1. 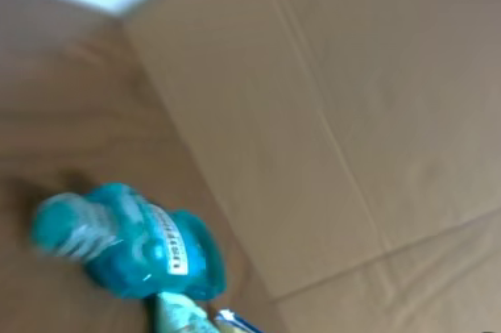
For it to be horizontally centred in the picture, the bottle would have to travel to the right.
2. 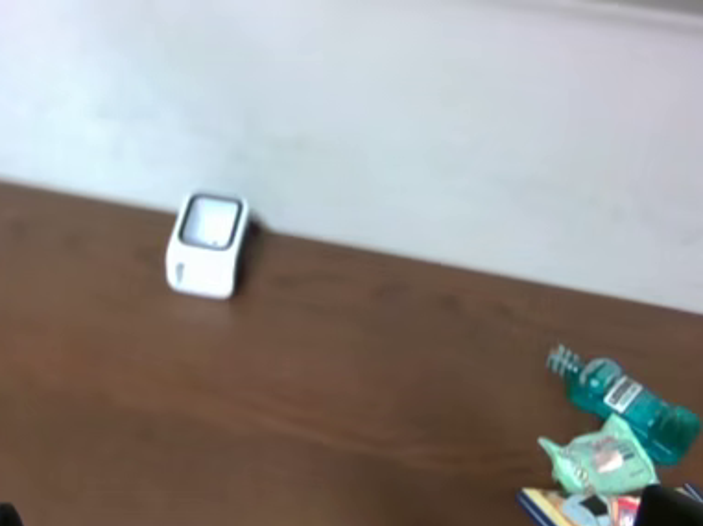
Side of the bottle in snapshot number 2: right.
